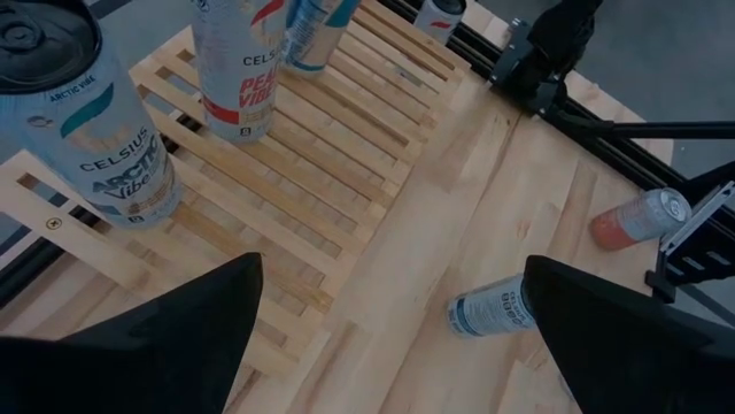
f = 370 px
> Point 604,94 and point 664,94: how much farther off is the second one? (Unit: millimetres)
1652
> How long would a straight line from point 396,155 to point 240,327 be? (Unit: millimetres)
291
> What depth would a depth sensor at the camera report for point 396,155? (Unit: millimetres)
364
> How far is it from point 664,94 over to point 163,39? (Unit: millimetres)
2947
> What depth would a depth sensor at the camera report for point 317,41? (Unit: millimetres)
317
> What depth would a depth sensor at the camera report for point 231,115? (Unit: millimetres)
282
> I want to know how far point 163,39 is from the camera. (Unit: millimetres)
1490
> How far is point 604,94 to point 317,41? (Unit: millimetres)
730
